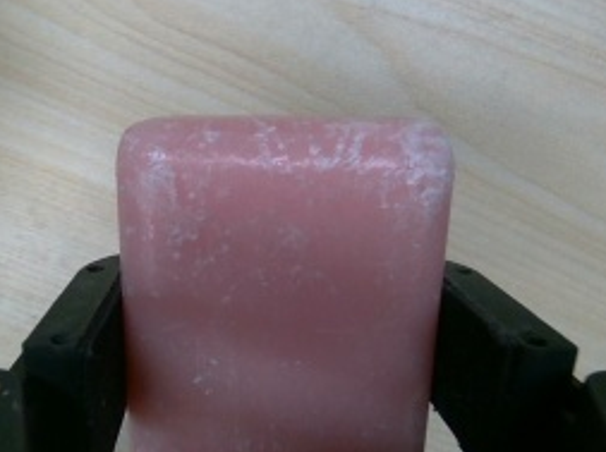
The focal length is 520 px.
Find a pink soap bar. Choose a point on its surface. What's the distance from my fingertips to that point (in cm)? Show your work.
Where the fingertips would meet: pixel (270, 290), depth ≈ 11.2 cm
Pink soap bar: pixel (283, 211), depth ≈ 7.3 cm
Forward = object depth - fingertip depth = 7.3 - 11.2 = -3.9 cm
Right of the fingertips ≈ -0.1 cm
Down from the fingertips ≈ -1.3 cm
Straight-line distance = sqrt(forward^2 + right^2 + down^2) = sqrt((-3.9)^2 + (-0.1)^2 + (-1.3)^2) = 4.1 cm
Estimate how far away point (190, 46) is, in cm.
14.7
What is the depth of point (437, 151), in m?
0.071
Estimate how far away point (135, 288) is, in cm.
7.9
